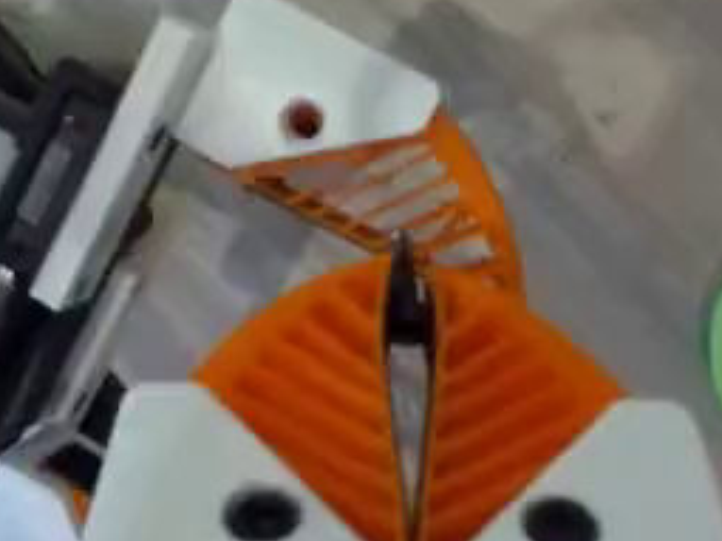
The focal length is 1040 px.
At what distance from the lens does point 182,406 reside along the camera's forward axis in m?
0.159

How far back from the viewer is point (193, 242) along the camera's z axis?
0.448 meters

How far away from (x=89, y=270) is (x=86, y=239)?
12mm

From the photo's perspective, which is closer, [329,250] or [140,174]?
[140,174]

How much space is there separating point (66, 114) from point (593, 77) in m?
0.218

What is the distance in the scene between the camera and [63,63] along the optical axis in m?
0.227

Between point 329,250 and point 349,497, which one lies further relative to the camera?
point 329,250

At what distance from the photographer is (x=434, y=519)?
0.145m

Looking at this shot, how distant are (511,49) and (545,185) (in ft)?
0.176

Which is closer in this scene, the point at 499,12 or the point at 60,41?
the point at 499,12

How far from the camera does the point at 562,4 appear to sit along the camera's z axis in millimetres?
379

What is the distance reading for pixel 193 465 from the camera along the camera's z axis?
148 millimetres

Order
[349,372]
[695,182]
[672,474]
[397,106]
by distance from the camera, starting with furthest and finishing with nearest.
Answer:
[695,182] → [397,106] → [349,372] → [672,474]

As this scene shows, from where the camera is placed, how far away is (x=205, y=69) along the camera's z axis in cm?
23.6

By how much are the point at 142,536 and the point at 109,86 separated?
127 mm

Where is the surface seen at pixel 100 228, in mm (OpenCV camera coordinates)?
(-58, -10, 233)

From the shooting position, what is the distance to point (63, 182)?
0.765ft

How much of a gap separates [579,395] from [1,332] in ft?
0.488

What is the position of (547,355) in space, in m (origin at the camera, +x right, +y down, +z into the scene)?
(0.031, 0.014, 0.172)

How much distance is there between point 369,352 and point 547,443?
0.033 meters

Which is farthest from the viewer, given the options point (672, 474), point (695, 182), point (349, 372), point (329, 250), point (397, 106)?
point (329, 250)

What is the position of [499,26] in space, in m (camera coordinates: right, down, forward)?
(0.052, -0.092, 0.388)

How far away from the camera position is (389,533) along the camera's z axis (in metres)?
0.141
